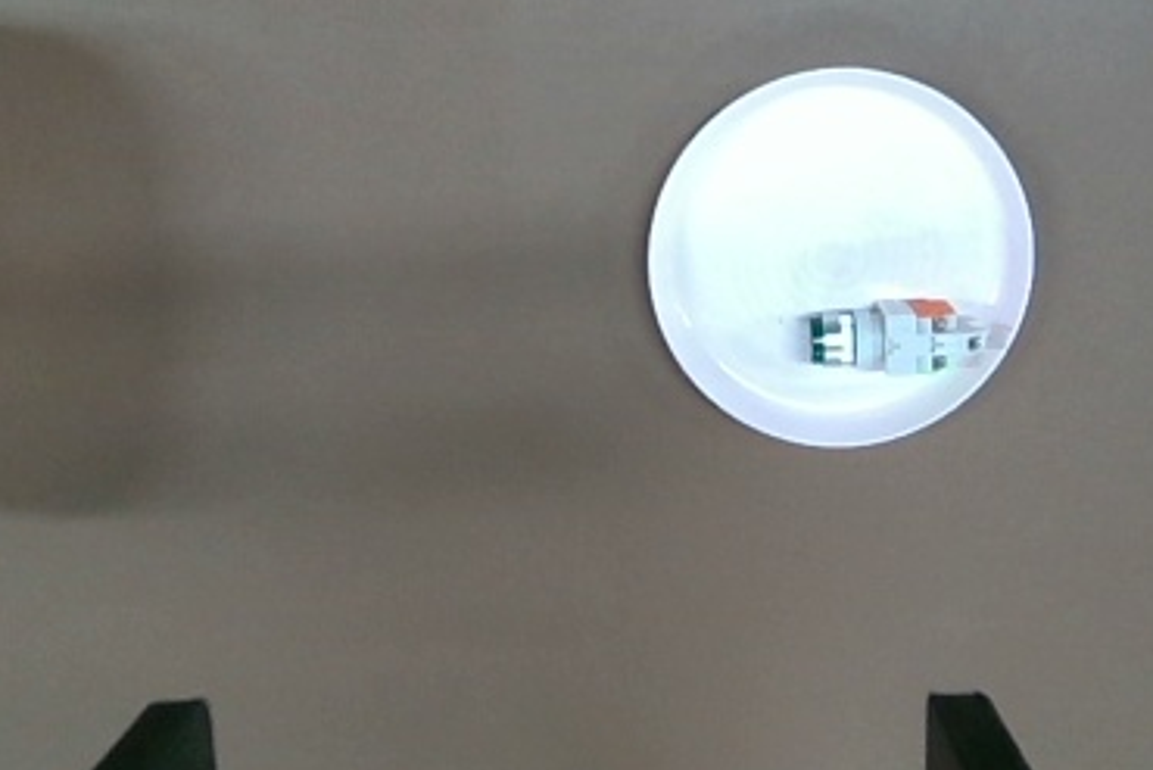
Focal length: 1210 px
Q: will need to grip the plate, how wide is it
A: 184 mm.
